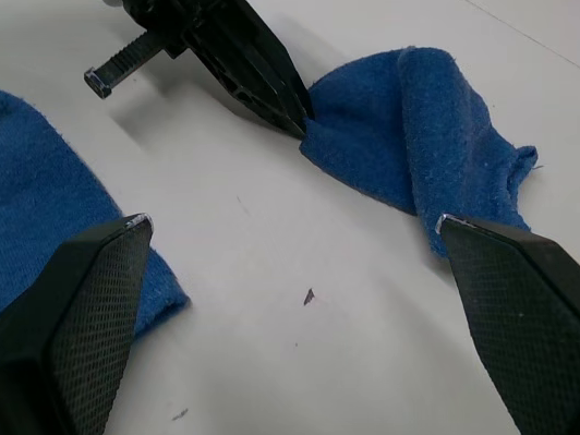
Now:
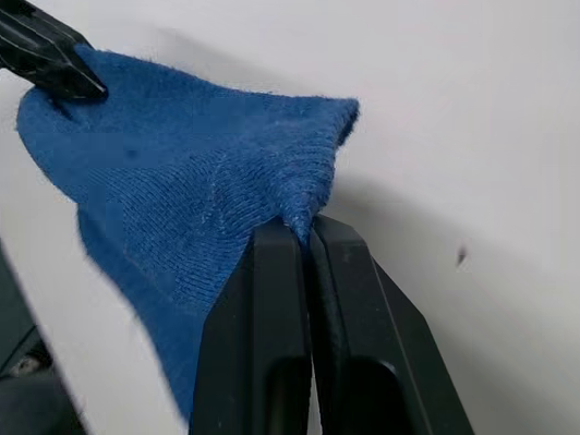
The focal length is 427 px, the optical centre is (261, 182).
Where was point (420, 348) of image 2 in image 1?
on the gripper
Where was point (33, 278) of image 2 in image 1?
out of view
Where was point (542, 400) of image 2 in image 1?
out of view
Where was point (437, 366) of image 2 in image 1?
on the gripper
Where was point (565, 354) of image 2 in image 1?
[369, 425]
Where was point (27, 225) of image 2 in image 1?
out of view
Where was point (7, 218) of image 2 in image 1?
out of view
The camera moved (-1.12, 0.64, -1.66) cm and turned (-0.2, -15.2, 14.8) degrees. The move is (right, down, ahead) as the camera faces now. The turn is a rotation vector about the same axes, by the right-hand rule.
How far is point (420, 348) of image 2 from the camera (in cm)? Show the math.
Same point in image 1: it moves with the camera, so can't triangulate
Estimated depth ≈ 6.0 cm
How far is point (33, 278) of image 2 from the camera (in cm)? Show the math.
Same point in image 1: out of view, so can't triangulate
Estimated depth ≈ 23.6 cm
